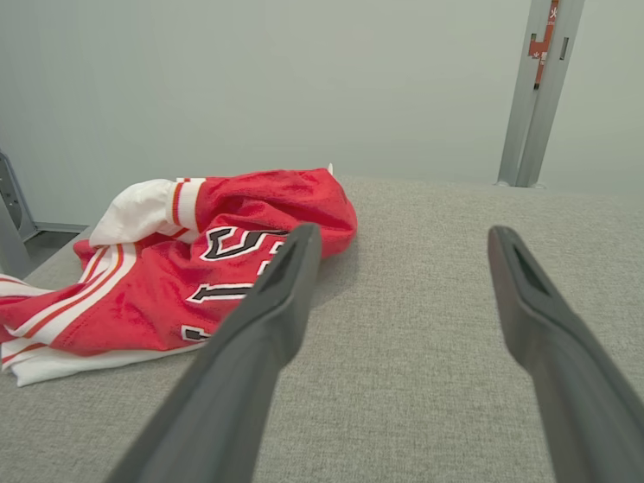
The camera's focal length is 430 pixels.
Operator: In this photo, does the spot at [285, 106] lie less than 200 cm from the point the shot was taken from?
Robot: yep
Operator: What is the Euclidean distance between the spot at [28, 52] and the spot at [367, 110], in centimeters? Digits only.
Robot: 59.9
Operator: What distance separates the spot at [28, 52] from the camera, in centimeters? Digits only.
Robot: 78.2
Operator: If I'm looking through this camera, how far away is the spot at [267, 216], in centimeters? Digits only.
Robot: 25.8
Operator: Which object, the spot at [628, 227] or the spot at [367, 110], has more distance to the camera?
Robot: spot at [367, 110]
